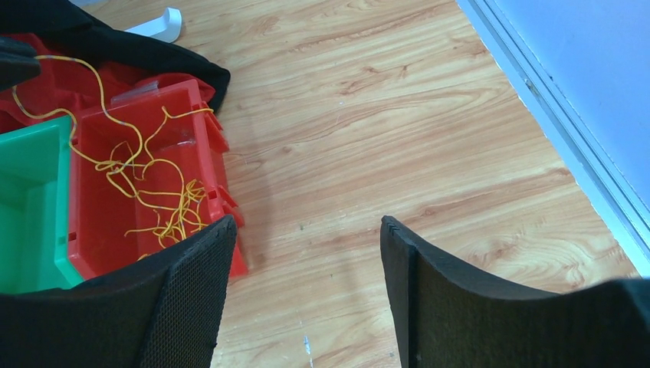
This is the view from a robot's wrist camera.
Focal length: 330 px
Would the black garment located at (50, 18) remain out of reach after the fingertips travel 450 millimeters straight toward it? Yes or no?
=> no
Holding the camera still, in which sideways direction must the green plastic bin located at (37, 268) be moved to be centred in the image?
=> right
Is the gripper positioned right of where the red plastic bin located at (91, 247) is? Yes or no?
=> yes
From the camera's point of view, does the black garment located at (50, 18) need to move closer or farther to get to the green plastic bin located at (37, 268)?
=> farther
